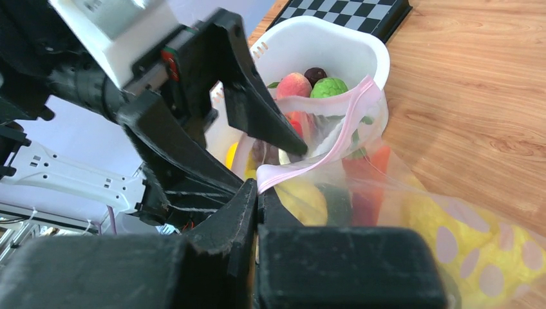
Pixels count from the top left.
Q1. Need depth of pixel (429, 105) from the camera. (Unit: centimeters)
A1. roughly 45.6 centimeters

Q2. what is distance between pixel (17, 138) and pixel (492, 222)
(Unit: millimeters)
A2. roughly 649 millimeters

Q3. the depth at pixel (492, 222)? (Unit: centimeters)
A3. roughly 33.7 centimeters

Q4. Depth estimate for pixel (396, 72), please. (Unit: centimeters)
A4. roughly 51.4 centimeters

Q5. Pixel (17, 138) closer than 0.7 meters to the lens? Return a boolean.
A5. true

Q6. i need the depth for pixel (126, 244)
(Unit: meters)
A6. roughly 0.033 meters

